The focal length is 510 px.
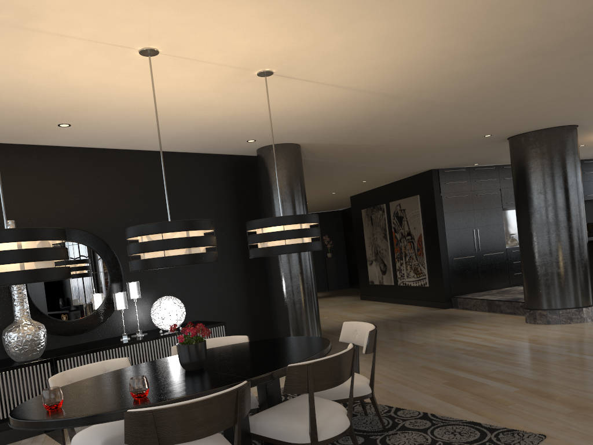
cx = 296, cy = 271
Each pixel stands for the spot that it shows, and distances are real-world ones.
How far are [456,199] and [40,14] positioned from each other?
343 inches

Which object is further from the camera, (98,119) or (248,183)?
(248,183)

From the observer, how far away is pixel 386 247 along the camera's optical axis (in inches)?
466

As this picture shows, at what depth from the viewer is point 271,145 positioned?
610 cm

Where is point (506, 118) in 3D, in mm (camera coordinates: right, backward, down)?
(2523, -6144, -1838)

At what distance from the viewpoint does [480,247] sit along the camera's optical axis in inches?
402

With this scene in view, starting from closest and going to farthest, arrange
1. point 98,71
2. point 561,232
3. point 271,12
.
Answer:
point 271,12
point 98,71
point 561,232

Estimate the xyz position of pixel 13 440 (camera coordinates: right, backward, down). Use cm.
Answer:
(-257, -464, 153)

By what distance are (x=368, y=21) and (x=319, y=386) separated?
2.17 m

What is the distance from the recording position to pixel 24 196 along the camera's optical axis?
482cm

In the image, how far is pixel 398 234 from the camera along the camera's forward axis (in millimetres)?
11265

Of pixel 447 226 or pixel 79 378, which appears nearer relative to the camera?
pixel 79 378

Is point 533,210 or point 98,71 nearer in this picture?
point 98,71

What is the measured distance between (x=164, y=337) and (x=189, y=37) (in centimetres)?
295

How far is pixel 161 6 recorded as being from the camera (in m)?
2.60

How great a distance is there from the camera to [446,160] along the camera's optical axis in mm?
9034

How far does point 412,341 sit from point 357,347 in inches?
127

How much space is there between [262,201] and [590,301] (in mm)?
4779

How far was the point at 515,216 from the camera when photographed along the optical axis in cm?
1137

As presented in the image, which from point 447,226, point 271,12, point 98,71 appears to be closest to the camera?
point 271,12

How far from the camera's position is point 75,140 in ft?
16.2

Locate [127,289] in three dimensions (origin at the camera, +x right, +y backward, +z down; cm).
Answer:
(-180, -543, 19)

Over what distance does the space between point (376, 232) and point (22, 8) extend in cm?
1026
